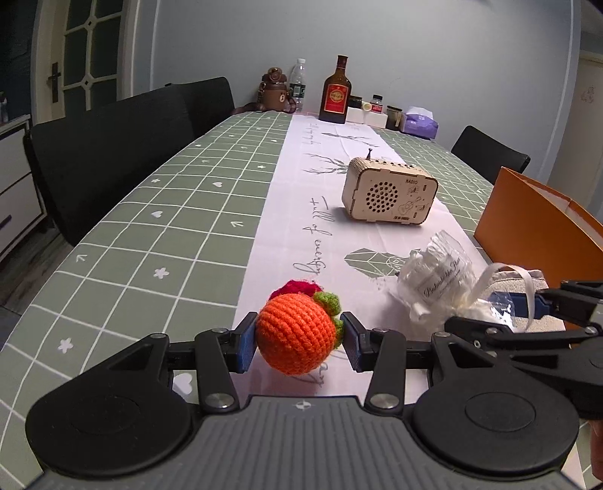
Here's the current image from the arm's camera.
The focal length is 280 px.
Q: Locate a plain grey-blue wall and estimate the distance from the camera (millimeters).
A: [377, 45], 874 millimetres
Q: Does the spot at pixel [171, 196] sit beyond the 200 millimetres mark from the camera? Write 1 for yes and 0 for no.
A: 1
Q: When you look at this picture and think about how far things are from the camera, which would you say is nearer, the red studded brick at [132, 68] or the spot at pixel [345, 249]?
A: I can't spot any red studded brick.
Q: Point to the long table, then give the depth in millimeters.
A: [158, 211], 302 millimetres
